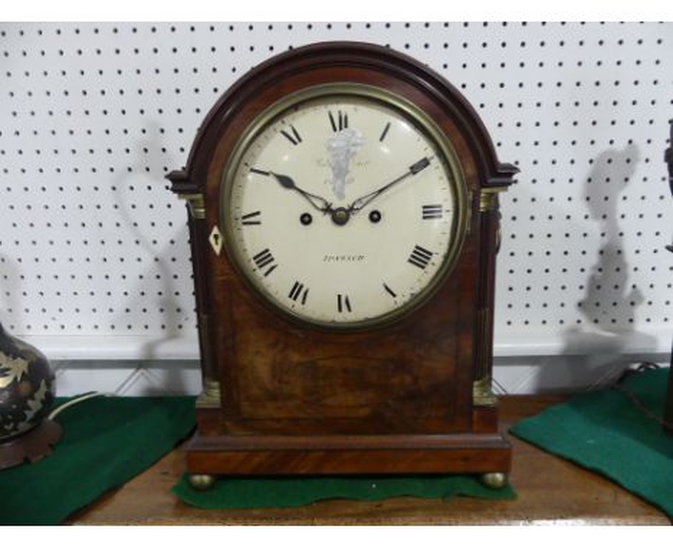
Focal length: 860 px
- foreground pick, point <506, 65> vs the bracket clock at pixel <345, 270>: bracket clock at pixel <345, 270>
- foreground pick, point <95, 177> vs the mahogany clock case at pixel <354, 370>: mahogany clock case at pixel <354, 370>
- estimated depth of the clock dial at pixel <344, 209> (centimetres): 78.9
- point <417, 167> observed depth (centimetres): 78.3
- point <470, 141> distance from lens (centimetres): 78.0
